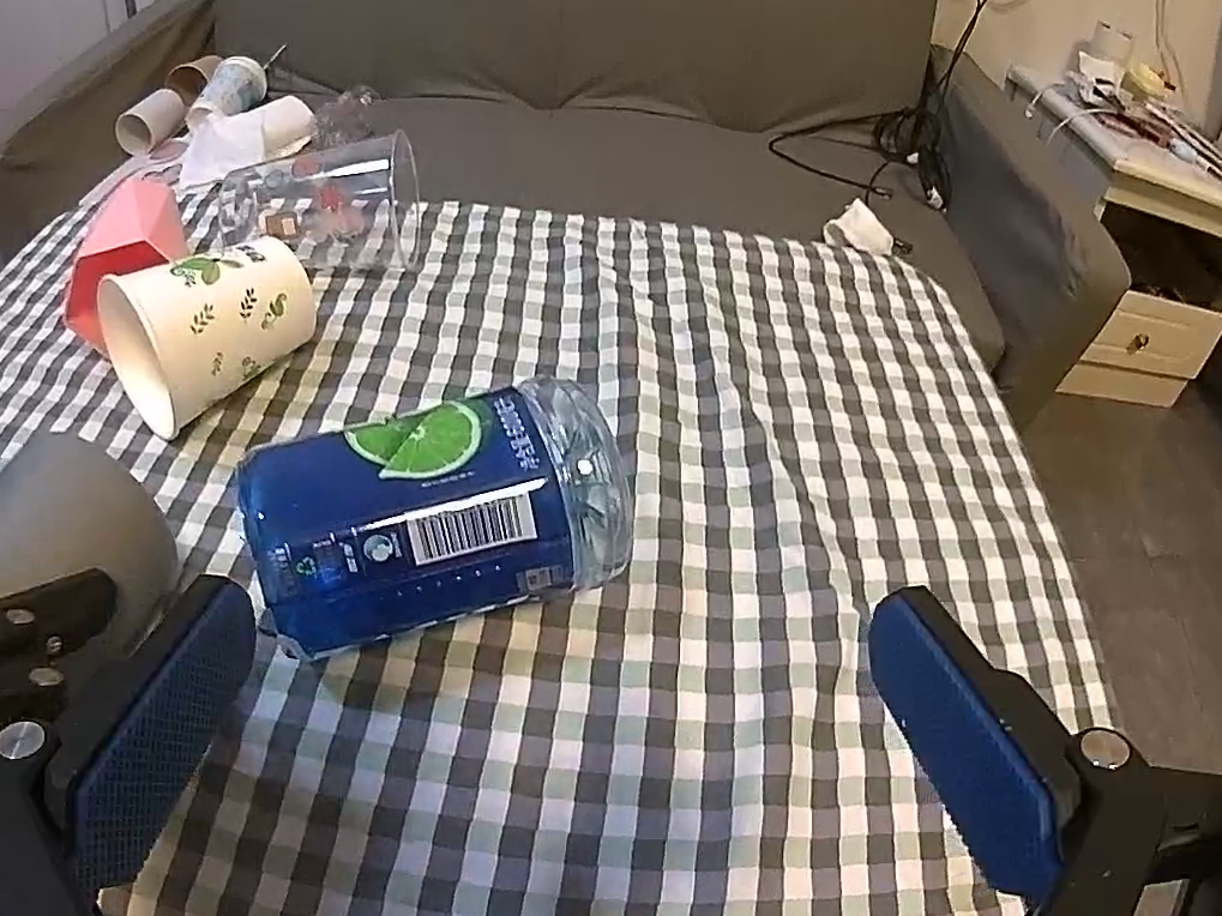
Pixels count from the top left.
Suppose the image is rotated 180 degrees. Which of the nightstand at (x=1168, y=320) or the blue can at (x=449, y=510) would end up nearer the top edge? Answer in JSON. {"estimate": "the blue can"}
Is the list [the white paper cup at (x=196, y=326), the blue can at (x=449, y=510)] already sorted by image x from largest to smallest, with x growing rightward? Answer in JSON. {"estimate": "no"}
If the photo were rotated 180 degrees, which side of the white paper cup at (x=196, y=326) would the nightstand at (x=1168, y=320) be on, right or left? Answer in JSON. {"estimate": "left"}
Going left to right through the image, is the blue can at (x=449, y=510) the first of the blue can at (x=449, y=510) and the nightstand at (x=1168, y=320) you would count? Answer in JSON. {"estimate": "yes"}
